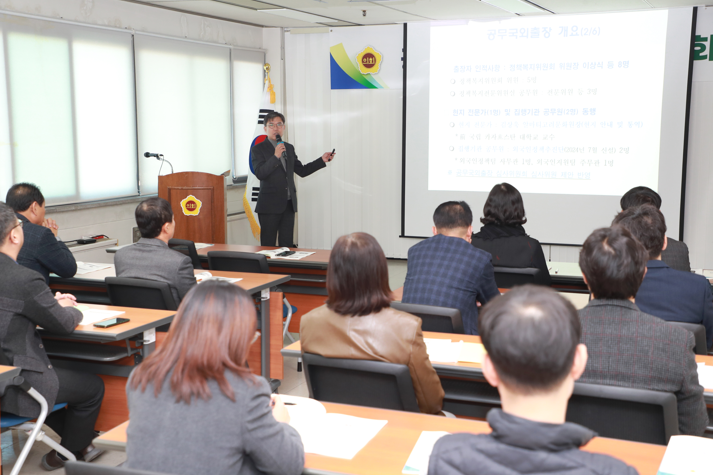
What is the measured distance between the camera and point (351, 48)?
7.21 metres

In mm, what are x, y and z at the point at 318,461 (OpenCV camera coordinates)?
(-89, 525, 1510)

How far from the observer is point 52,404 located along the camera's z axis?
248 cm

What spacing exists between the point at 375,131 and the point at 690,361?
583 cm

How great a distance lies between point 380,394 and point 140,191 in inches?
180

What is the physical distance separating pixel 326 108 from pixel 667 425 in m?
6.24

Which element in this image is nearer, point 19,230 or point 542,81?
point 19,230

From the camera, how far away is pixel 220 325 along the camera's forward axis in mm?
1349

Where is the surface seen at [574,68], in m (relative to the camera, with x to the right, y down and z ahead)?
(2.08, -1.61, 6.18)

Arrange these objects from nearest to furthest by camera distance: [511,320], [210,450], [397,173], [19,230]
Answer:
[511,320], [210,450], [19,230], [397,173]

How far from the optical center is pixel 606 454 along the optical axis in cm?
117

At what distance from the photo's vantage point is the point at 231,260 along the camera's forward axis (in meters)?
4.08

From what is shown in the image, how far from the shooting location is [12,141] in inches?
185

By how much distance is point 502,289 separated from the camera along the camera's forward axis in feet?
11.1

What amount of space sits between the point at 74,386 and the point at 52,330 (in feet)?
0.99

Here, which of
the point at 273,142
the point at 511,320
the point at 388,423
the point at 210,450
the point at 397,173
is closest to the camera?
the point at 511,320

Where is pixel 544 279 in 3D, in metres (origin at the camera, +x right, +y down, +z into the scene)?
(1.00, 0.22, 3.45)

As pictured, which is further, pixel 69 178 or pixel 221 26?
pixel 221 26

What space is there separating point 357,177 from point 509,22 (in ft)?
7.67

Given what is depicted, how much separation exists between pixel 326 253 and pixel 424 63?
3099 millimetres

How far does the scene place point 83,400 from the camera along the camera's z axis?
2.71 m

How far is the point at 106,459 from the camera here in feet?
9.48

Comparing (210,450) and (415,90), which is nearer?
(210,450)
